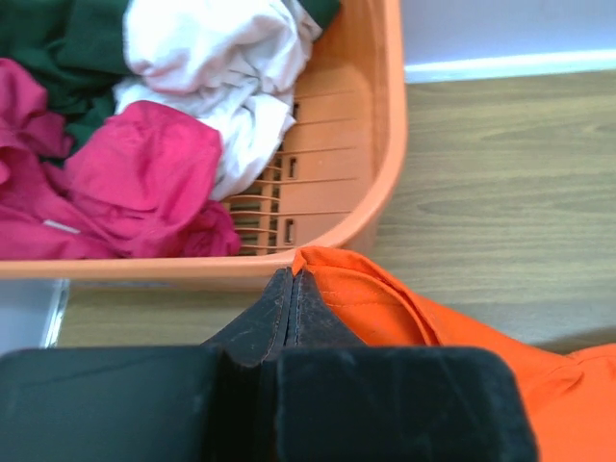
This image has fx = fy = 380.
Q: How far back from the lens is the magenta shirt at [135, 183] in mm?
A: It's 301 mm away.
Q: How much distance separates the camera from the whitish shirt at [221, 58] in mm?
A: 287 mm.
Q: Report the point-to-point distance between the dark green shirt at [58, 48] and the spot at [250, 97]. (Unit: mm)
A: Somewhere around 190 mm.
